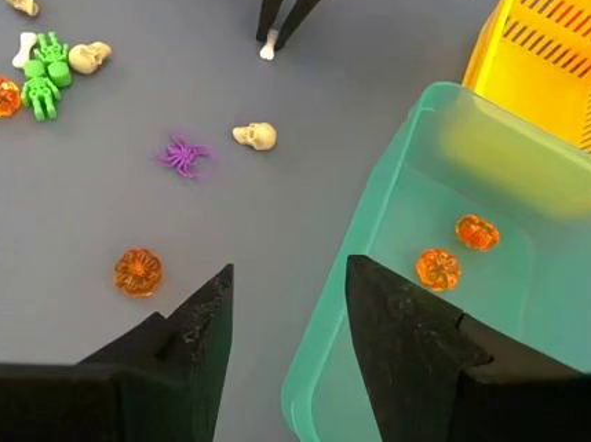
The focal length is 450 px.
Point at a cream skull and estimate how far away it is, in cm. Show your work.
Position in the image: (256, 134)
Opposite edges: (234, 136), (276, 136)
Size in pixels = 276 − 234 = 42 px
Real size ≈ 2.4 cm
Depth = focal length × real size / size in pixels = 450 × 2.4 / 42 = 25.7 cm
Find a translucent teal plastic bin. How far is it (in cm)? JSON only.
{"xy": [557, 288], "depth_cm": 25.2}
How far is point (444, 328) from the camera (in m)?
0.07
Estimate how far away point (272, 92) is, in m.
0.29
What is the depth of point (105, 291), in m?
0.22
